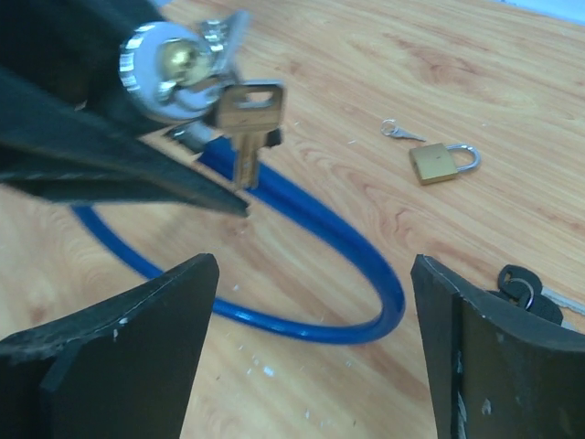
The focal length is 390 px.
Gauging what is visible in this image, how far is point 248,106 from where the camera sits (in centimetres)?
10.9

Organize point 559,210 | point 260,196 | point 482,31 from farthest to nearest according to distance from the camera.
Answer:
point 482,31 → point 559,210 → point 260,196

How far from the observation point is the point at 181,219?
14.13 inches

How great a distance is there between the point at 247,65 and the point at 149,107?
1.359 feet

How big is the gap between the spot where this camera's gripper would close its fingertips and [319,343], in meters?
0.139

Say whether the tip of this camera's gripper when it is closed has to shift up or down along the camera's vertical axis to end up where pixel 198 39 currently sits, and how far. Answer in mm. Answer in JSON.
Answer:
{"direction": "up", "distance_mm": 61}

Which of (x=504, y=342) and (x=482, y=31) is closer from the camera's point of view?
(x=504, y=342)

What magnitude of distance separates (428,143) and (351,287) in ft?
0.529

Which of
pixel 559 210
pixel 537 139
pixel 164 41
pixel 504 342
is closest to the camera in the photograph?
pixel 504 342

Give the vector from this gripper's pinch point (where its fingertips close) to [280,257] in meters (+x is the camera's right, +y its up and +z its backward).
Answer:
(-0.016, -0.013, -0.167)

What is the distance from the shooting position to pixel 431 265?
0.121 m

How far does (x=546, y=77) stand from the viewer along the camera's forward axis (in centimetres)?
37.7

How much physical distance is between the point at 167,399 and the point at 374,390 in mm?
173

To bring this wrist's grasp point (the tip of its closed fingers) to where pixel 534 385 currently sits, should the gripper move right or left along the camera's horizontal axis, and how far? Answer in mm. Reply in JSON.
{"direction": "right", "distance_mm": 29}

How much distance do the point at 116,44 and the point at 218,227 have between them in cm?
24.6

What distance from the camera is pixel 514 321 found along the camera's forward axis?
7.7 centimetres

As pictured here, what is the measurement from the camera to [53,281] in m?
0.347

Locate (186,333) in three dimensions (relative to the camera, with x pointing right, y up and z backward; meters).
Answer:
(-0.032, -0.035, -0.123)

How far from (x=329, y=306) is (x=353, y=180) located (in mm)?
119

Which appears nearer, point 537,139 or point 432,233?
point 432,233

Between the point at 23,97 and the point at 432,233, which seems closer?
the point at 23,97

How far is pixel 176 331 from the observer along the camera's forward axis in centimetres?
11.5

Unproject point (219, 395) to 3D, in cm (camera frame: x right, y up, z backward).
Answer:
(-4.7, -11.7, -26.5)

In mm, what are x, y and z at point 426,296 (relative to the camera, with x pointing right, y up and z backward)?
(42, -24, -121)

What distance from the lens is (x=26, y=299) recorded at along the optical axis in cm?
34.1

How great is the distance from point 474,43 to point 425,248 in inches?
11.02

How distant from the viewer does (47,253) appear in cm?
36.5
